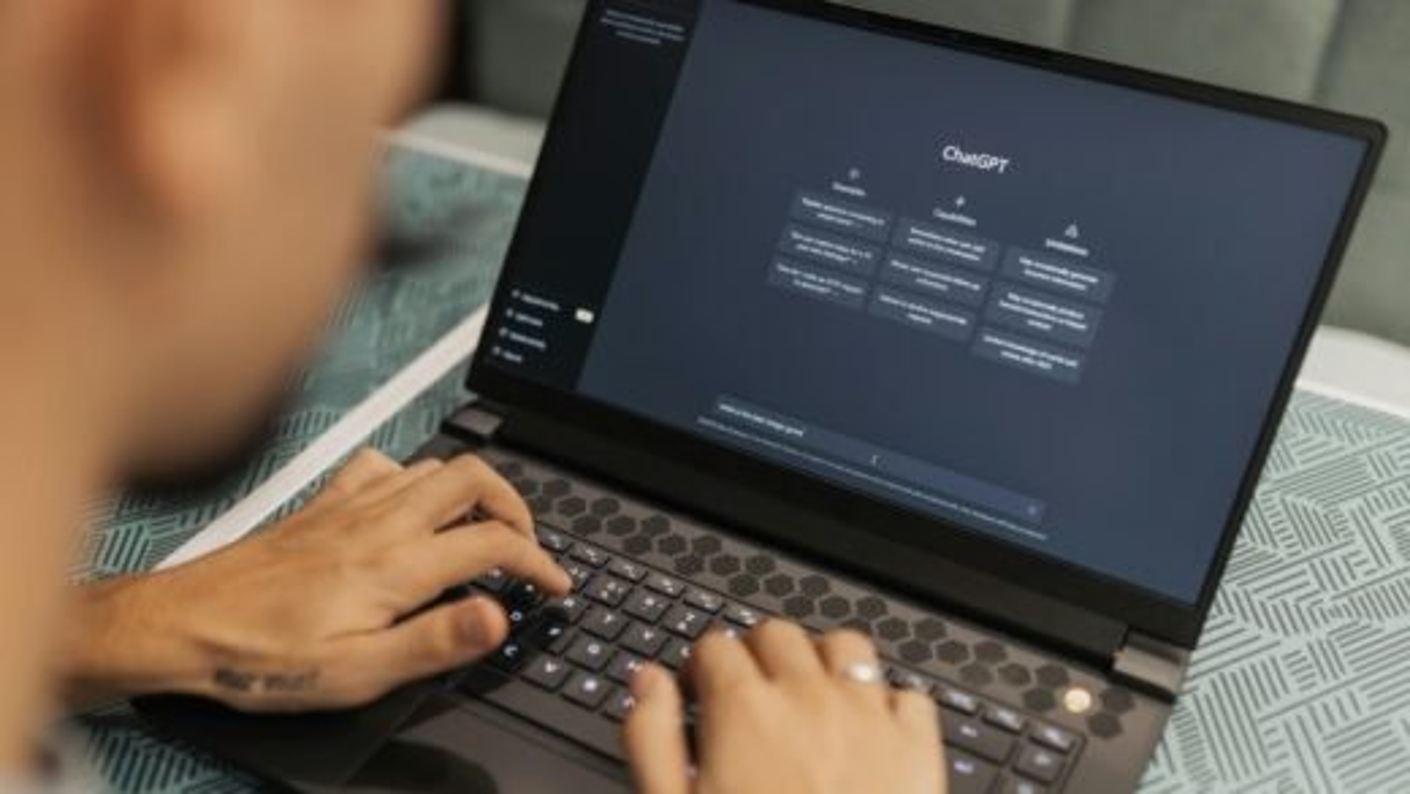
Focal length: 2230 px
**Question:** The laptop keyboard located at (665, 627) is how far from the spacebar located at (546, 711) (inches)? Answer in JSON.
**Answer:** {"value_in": 2.8}

**Question:** How far is the laptop keyboard from where the picture was taken (inches)? Answer in JSON.
**Answer:** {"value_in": 39.4}

**Question:** What is the distance between the camera and the spacebar (inches)? Answer in JSON.
**Answer:** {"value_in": 37.9}

